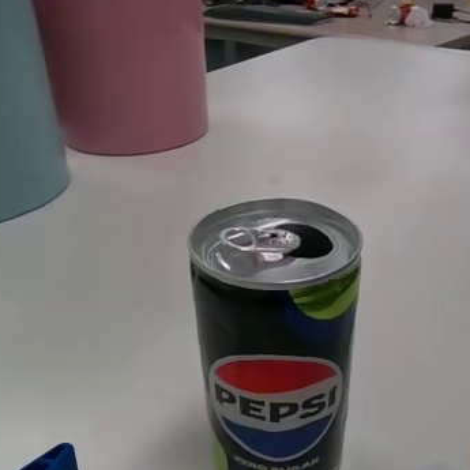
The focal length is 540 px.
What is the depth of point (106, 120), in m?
0.482
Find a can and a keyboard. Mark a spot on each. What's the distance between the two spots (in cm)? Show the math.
Can: at (277, 305), depth ≈ 14.5 cm
Keyboard: at (220, 11), depth ≈ 182.2 cm
Difference across the image ≈ 102.5 cm
Depth difference = 182.2 - 14.5 = 167.7 cm
Distance = sqrt(difference across the image^2 + depth difference^2) = sqrt(102.5^2 + 167.7^2) = 196.5 cm
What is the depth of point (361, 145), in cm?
52.6
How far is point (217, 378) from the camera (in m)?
0.171
